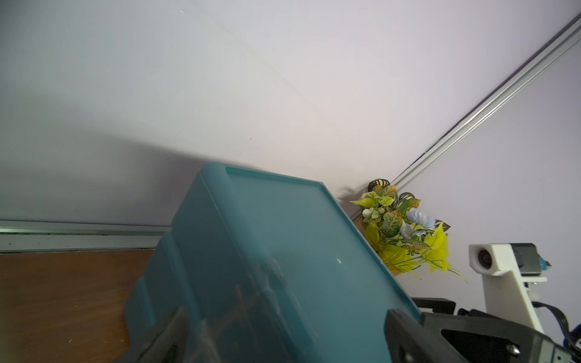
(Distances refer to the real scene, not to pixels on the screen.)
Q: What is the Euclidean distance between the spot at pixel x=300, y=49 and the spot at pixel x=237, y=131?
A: approx. 4.8 in
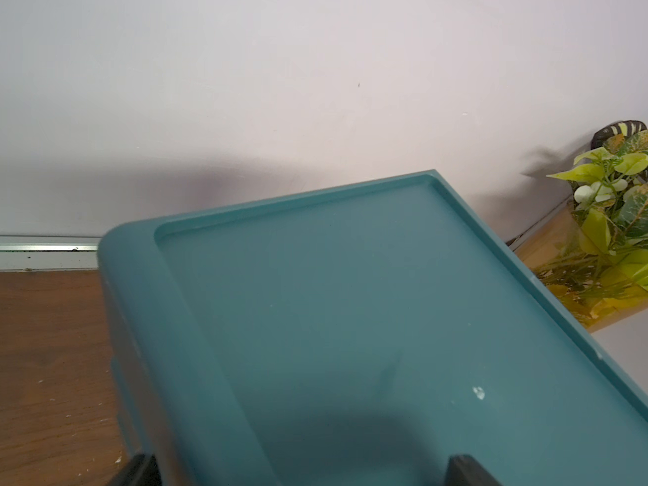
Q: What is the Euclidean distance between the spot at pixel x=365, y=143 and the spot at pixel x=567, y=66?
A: approx. 9.1 in
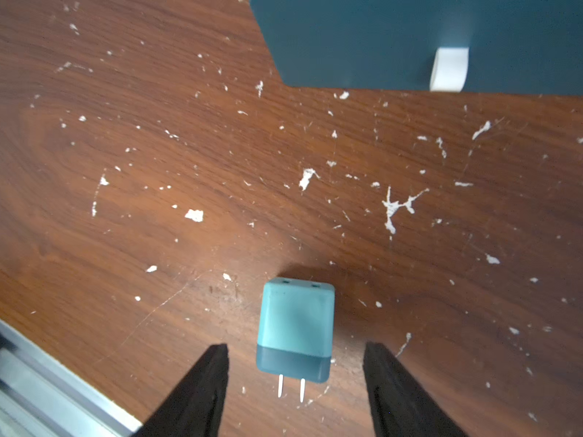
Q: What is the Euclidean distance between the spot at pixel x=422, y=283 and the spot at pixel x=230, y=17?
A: approx. 8.7 in
